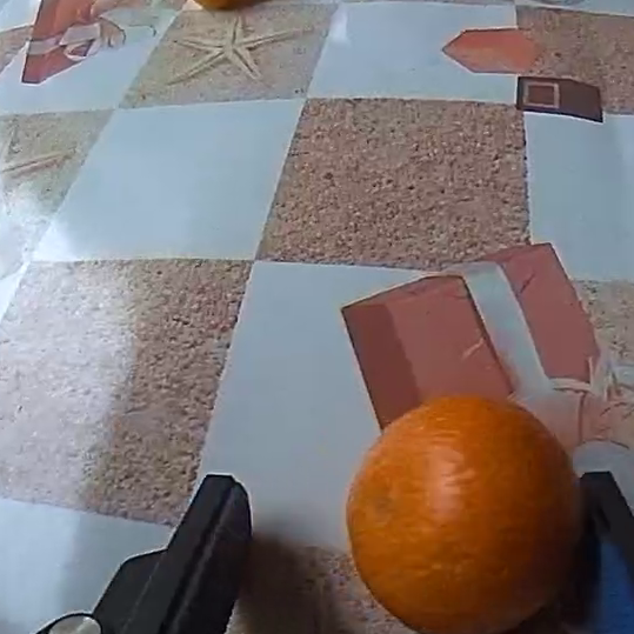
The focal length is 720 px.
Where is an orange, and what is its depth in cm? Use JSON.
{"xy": [465, 498], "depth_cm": 9.3}
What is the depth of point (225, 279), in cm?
16.2
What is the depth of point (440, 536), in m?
0.093
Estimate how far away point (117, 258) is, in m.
0.168
